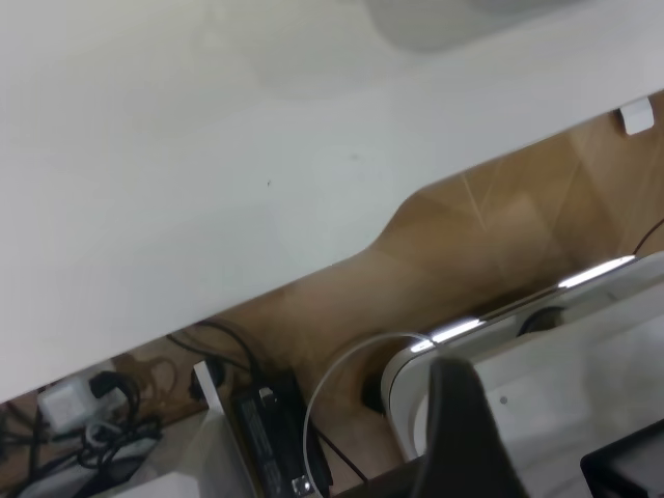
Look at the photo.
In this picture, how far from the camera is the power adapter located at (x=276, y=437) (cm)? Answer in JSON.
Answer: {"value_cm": 113.9}
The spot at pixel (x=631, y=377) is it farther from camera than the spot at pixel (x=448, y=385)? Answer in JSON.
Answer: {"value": true}
